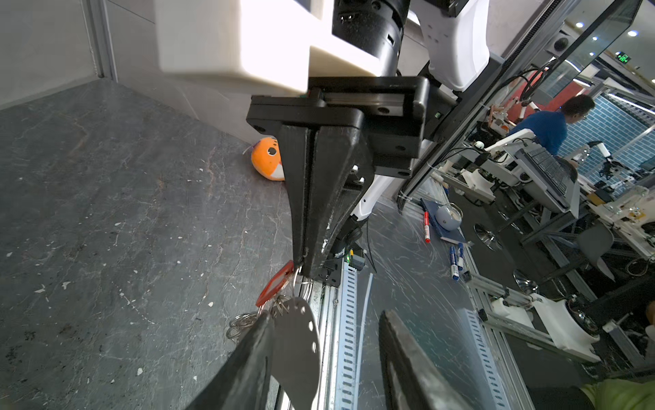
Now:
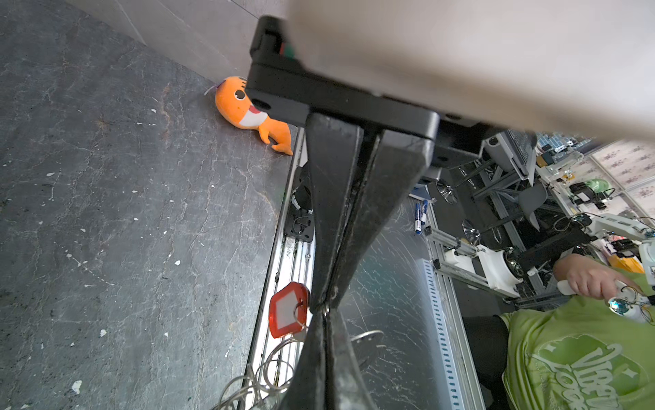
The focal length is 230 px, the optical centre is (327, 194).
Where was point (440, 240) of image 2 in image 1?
[484, 287]
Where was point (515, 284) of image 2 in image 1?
[590, 343]
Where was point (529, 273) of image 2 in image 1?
[605, 328]
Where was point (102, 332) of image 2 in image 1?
[139, 371]
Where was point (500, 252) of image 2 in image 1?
[562, 302]
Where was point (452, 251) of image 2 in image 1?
[500, 301]
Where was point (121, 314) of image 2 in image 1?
[157, 354]
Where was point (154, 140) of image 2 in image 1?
[199, 193]
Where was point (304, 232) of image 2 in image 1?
[331, 276]
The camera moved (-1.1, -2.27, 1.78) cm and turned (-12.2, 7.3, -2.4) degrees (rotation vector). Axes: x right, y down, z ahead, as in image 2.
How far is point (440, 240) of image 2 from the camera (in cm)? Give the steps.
Same point in image 1: (484, 287)
Lens distortion: small
With the camera's turn undone = (484, 287) rotated by (12.2, -7.3, 2.4) degrees = (434, 234)
Parallax in x = 434 - 440 = -6 px, too small to triangulate
Estimated depth ≈ 79.7 cm
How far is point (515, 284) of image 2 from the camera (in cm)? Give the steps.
Same point in image 1: (590, 343)
Lens distortion: small, but non-square pixels can throw off triangulation
Estimated depth ≈ 80.3 cm
